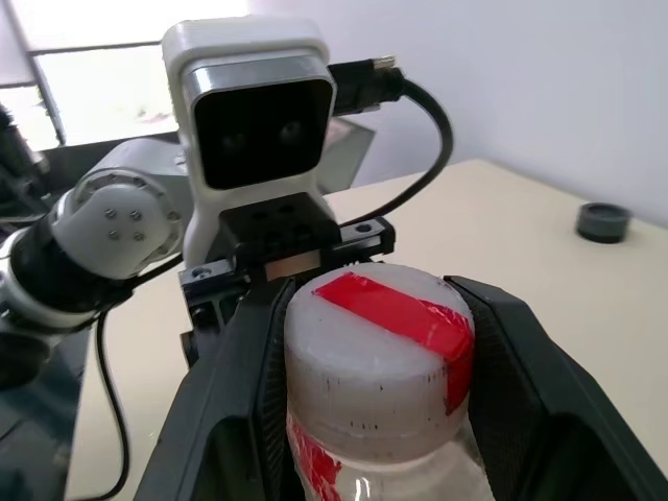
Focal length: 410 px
Which is nearer to the camera, would you say: the spot at pixel <205, 88> or the spot at pixel <312, 341>?
the spot at pixel <312, 341>

Quick one: depth of the cap at <379, 355> in cm?
7.3cm

For this image, determine the depth of the spot at pixel <37, 355>. Report lengths in cm.
24.4cm

Depth check: is the spot at pixel <129, 265> in front of the spot at pixel <439, 481> from the camera's point of view? Reply YES or NO.
NO

